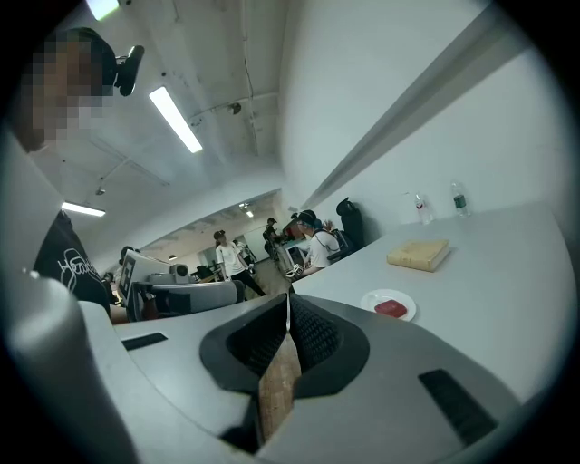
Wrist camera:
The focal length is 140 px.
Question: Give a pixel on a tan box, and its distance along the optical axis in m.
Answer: [417, 255], 0.38 meters

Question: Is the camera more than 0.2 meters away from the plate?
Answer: yep

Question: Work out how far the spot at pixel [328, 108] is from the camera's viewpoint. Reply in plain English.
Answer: The range from the camera to the spot at pixel [328, 108] is 0.94 meters.

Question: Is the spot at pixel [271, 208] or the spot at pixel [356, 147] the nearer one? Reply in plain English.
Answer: In this photo, of the spot at pixel [271, 208] and the spot at pixel [356, 147], the one closer to the camera is the spot at pixel [356, 147].

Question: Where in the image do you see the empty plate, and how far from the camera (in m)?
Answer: I don't see an empty plate.

